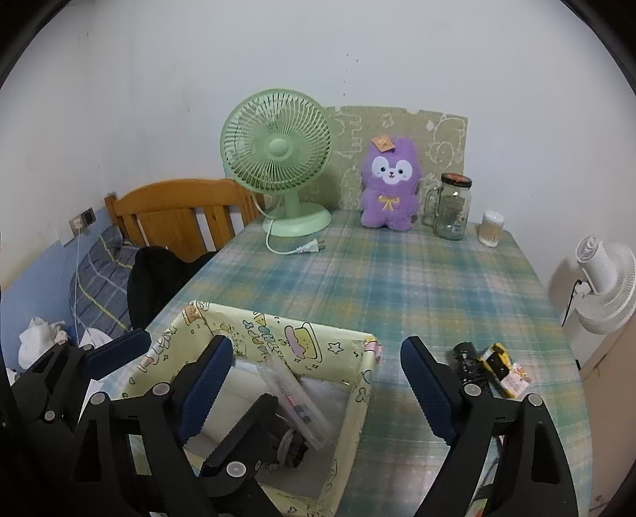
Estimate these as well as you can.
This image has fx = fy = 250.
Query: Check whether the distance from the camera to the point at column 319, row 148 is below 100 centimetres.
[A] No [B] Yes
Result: [B]
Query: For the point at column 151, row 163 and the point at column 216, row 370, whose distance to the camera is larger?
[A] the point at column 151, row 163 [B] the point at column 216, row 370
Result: [A]
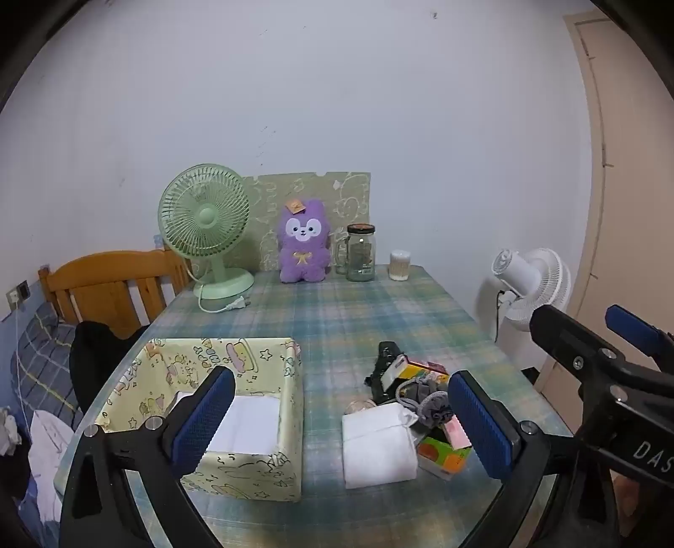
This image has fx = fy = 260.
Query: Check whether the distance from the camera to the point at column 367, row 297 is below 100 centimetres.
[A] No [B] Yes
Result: [B]
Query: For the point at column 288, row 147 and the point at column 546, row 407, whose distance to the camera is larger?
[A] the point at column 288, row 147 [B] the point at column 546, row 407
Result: [A]
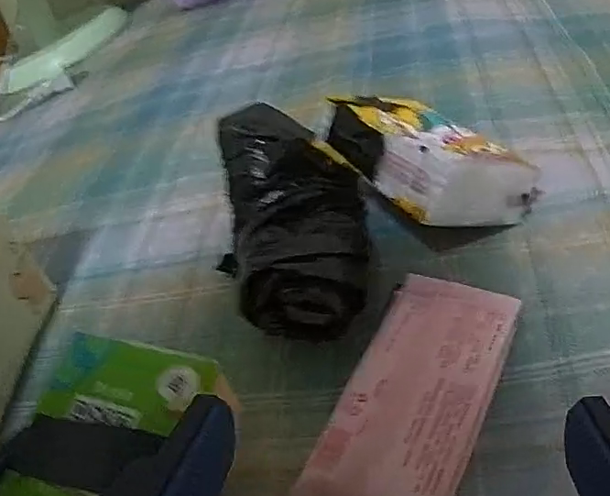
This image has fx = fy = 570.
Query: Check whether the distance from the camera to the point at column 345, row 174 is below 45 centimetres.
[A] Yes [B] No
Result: [A]
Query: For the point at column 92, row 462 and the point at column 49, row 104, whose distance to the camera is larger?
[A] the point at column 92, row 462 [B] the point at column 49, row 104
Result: [B]
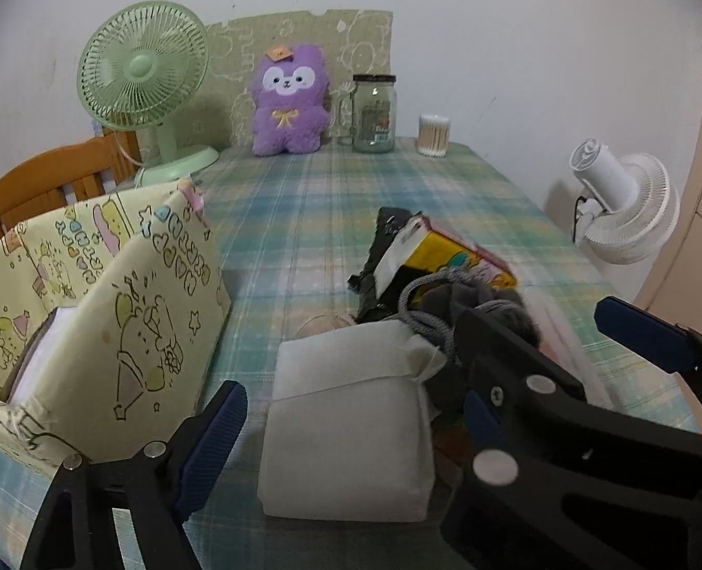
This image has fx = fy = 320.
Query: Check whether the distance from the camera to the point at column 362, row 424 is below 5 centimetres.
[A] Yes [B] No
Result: [B]
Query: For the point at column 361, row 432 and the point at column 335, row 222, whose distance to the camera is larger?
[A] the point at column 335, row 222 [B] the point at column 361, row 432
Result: [A]
